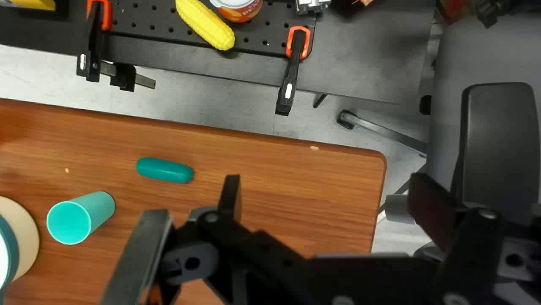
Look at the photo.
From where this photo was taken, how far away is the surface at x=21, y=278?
about 42.0 cm

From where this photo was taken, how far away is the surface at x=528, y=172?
about 48.3 cm

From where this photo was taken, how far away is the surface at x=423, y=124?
about 112.3 cm

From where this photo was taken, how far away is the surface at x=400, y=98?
about 40.4 cm

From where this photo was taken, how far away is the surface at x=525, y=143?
about 47.9 cm

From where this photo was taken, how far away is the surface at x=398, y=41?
about 39.4 cm

